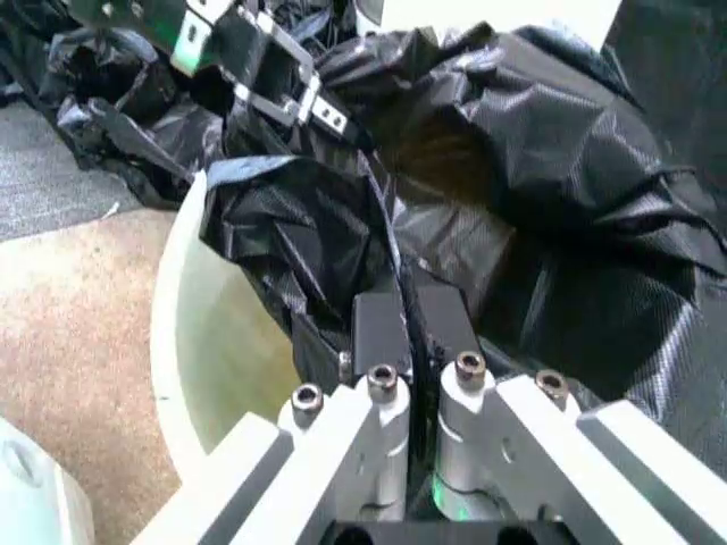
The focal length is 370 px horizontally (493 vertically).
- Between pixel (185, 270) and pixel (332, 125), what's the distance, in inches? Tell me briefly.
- The 3D distance between pixel (185, 270) and pixel (332, 125) comes to 4.7 in.
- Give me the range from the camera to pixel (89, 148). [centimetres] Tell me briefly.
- Pixel (89, 148) sits 65.3 cm from the camera.
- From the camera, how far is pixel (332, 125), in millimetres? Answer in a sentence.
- Relative to the camera, pixel (332, 125) sits at a depth of 249 mm.
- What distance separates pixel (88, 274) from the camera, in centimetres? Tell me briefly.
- The camera is separated from pixel (88, 274) by 60.0 cm.
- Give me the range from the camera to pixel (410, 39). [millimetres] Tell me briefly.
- Pixel (410, 39) lies at roughly 238 mm from the camera.
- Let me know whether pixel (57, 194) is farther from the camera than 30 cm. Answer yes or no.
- yes
